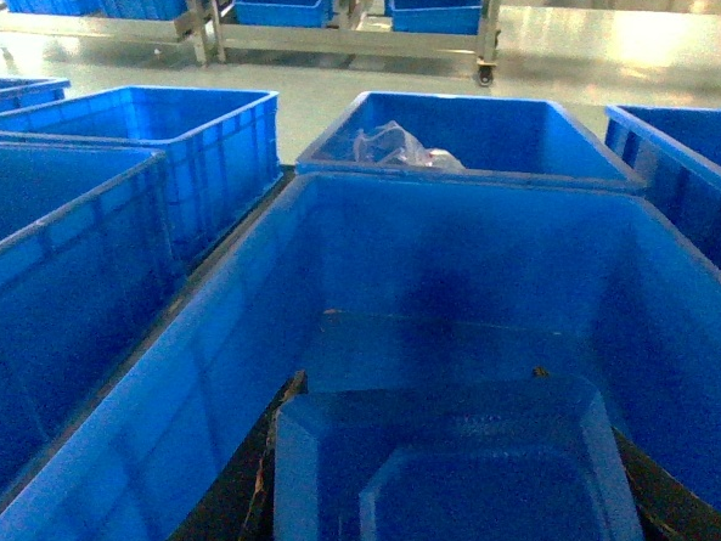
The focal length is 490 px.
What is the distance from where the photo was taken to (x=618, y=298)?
0.439 metres

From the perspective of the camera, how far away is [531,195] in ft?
1.494

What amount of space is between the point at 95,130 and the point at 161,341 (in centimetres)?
81.3

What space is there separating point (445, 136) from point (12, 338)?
0.761m

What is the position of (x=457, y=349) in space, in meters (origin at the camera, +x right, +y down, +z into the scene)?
(0.097, 0.079, 0.488)

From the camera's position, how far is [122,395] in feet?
0.687

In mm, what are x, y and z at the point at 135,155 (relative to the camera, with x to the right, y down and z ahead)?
(-247, -127, 552)

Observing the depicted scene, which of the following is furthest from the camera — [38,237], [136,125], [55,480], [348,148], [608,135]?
[136,125]

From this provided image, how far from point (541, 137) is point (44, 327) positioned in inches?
31.19

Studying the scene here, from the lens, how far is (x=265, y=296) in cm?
35.9

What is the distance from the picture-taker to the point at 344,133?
0.692 meters

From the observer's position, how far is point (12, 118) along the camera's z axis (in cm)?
73.9

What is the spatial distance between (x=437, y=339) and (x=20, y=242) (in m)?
0.361

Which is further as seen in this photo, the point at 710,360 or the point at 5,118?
the point at 5,118

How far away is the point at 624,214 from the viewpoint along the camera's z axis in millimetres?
438

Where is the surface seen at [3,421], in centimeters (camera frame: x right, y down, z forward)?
(-25.4, 10.8, 35.3)

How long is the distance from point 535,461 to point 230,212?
2.484 ft

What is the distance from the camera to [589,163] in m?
0.602

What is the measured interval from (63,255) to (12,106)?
658mm

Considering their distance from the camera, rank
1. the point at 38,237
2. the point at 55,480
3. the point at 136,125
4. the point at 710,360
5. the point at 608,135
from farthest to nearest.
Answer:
the point at 136,125 → the point at 608,135 → the point at 38,237 → the point at 710,360 → the point at 55,480

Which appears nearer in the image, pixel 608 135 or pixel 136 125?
pixel 608 135

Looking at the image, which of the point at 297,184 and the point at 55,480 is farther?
the point at 297,184

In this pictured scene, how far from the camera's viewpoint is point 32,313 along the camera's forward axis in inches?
14.56
